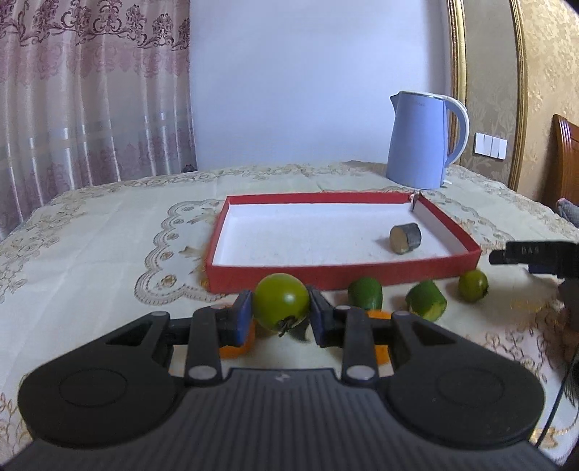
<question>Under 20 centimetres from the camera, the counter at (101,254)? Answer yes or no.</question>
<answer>no</answer>
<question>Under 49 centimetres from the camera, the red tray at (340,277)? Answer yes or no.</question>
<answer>yes</answer>
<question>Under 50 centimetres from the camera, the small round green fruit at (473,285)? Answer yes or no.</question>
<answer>yes</answer>
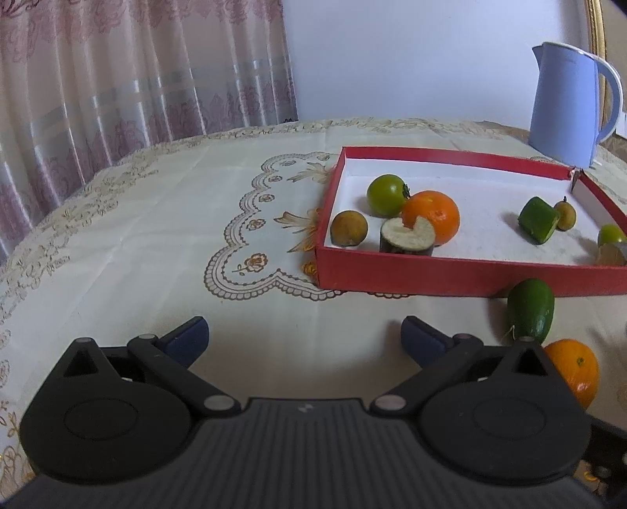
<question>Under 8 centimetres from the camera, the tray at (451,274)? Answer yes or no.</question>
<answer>no</answer>
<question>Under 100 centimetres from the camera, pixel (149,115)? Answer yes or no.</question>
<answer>yes</answer>
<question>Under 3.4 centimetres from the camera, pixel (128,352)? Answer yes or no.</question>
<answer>no</answer>
